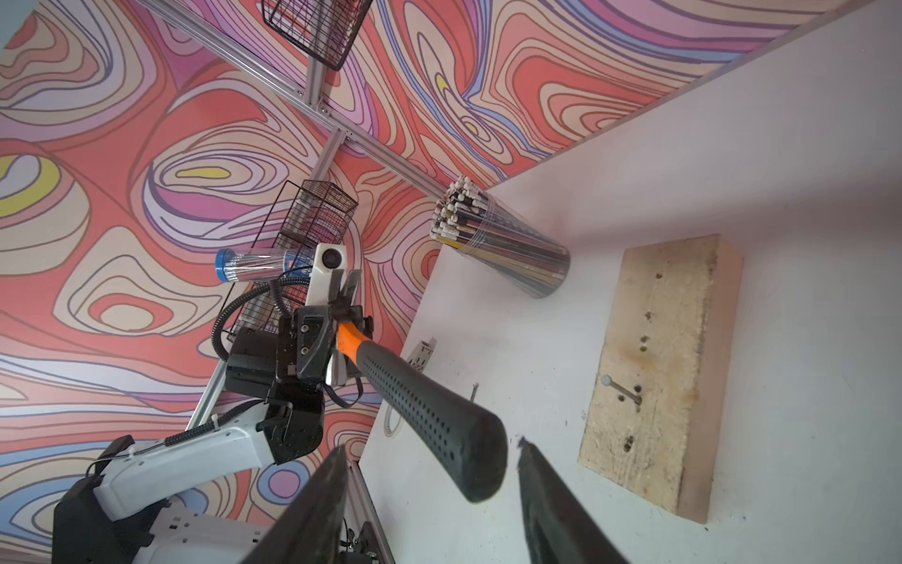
Q1. Looking down the gripper's axis, how far ahead of the tips is the nail at 606,379? Give it in inches.
A1. 6.2

Q2. Determine if the nail at 606,379 is positioned left of the end effector. Reply YES or NO.
A2. NO.

Q3. how far do the fingers have to go forward to get to the wooden block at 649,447
Give it in inches.
A3. 4.0

Q4. Relative to my fingertips, how far to the side is the wooden block? Give it in inches. Count right as positive.
A4. 6.4

